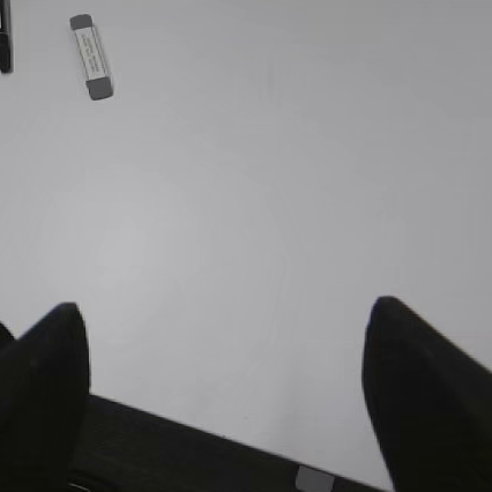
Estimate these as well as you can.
If the gripper needs to retreat from the grey-and-white eraser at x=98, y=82, does it go right or left from the camera's viewpoint?
Answer: right
Is nudging the grey-and-white eraser to the left in the camera frame the way to close the gap between it and the gripper?
Answer: no
